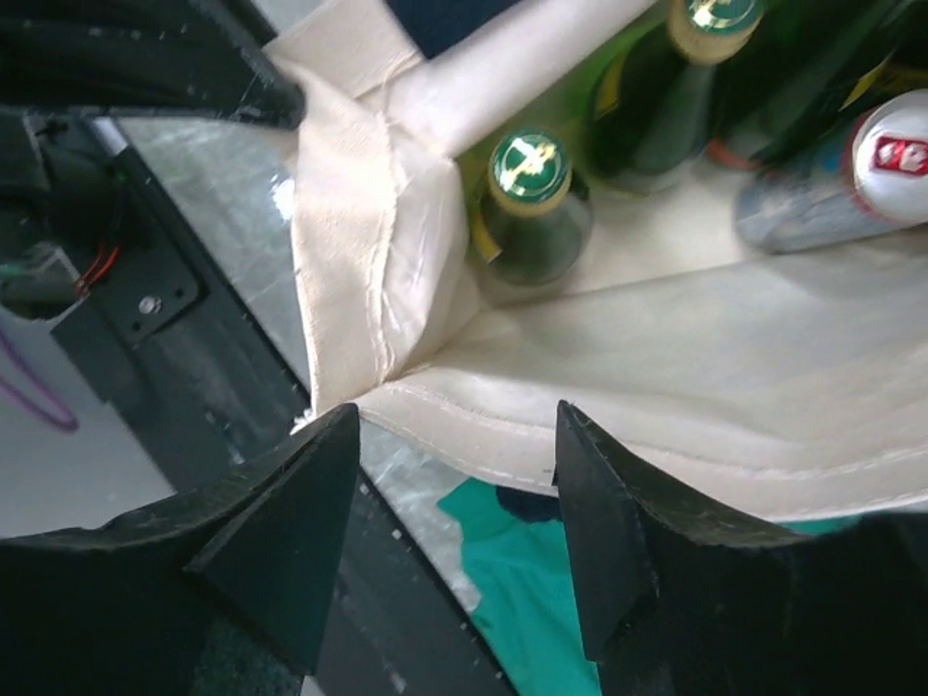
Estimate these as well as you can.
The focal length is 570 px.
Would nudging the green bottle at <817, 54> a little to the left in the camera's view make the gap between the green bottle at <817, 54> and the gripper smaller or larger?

Smaller.

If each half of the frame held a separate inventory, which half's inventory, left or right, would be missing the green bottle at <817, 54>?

Left.

